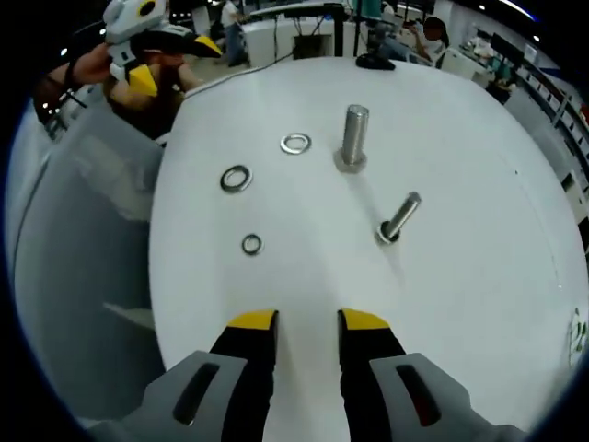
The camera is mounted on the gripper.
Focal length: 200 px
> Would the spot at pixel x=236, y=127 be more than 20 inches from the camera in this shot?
no
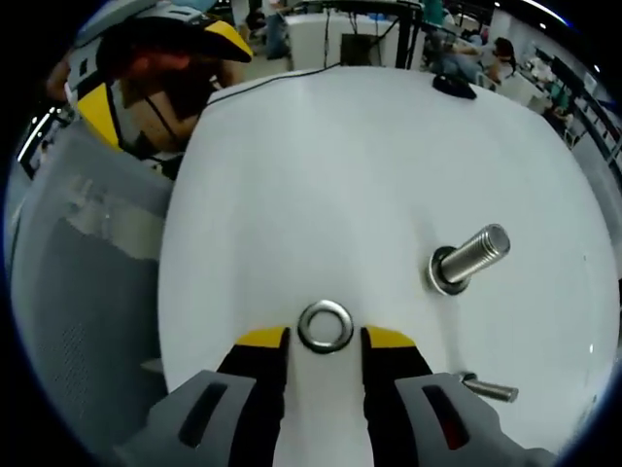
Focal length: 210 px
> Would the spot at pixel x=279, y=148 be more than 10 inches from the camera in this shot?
no
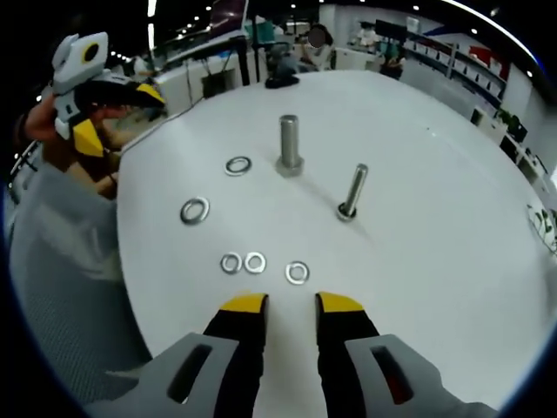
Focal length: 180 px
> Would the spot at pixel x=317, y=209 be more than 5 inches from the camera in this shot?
yes
